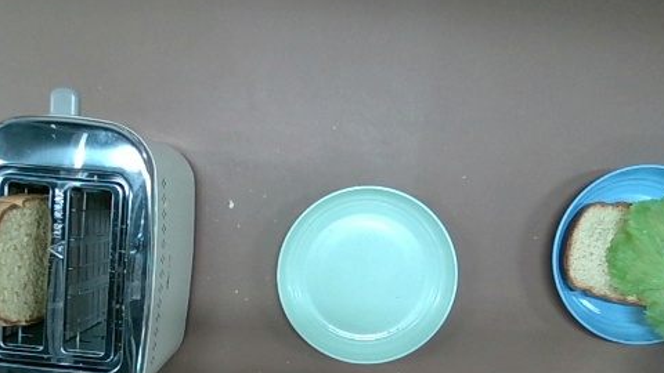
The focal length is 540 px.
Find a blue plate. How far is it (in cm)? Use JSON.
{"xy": [619, 322], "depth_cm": 60.1}
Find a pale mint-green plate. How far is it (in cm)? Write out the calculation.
Location: (365, 279)
Edge pixels: (277, 274), (457, 274)
Apparent span = 457 − 277 = 180 px
Real span ≈ 19.9 cm
Distance = focal length × real span / apparent span = 540 × 19.9 / 180 = 59.7 cm
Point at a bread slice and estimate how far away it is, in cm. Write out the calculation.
Location: (10, 238)
Edge pixels: (8, 196), (8, 325)
Apparent span = 325 − 196 = 129 px
Real span ≈ 10.1 cm
Distance = focal length × real span / apparent span = 540 × 10.1 / 129 = 42.3 cm
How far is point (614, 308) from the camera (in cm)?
60.1
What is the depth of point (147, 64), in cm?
59.8
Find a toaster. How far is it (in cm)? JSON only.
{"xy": [121, 189], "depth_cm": 42.9}
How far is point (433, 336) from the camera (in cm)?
62.1
